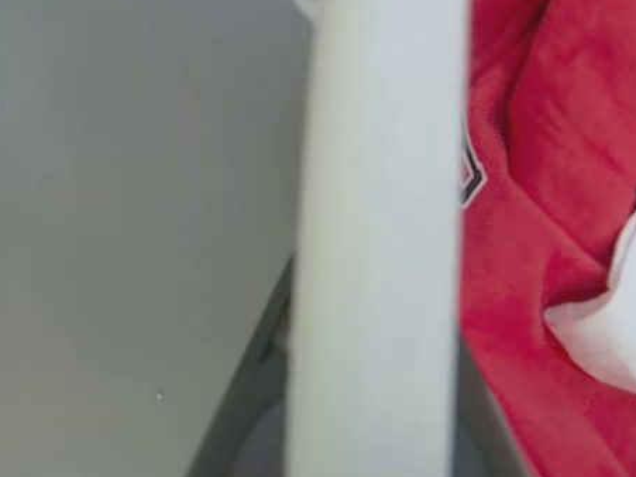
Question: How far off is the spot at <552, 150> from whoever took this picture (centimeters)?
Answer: 13.2 centimeters

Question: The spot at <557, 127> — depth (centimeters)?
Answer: 13.1 centimeters

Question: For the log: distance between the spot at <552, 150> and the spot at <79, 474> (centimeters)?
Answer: 15.9 centimeters

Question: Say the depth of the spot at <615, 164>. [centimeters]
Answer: 13.0 centimeters

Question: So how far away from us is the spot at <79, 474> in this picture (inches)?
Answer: 8.0 inches

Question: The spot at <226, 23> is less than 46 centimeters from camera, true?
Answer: yes

